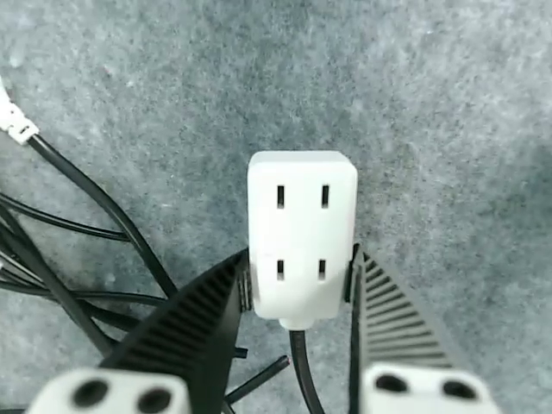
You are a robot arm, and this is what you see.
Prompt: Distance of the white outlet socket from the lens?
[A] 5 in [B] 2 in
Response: A

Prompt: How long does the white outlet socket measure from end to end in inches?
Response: 2 in

